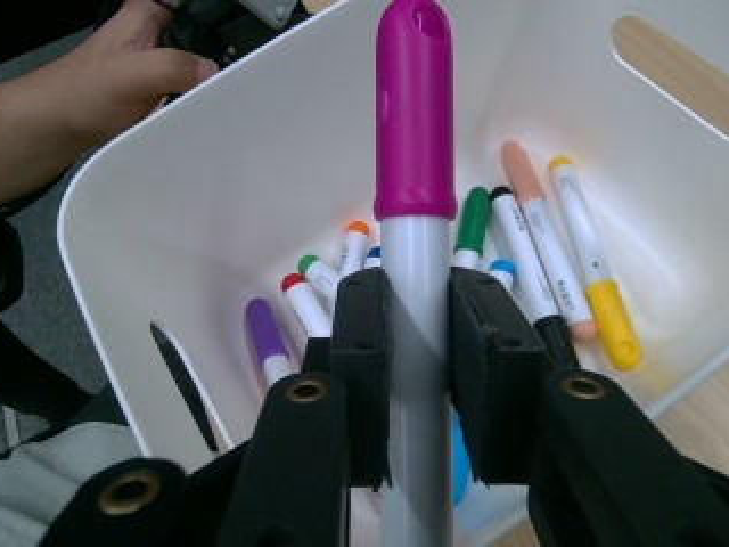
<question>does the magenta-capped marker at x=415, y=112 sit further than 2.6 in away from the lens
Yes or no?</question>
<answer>yes</answer>
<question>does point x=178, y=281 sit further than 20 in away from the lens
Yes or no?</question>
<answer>no</answer>
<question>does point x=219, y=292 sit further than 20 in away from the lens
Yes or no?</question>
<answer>no</answer>
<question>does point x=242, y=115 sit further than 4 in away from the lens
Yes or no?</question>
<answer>yes</answer>
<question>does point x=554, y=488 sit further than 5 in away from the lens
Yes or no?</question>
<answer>no</answer>
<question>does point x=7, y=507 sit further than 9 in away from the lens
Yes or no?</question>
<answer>yes</answer>
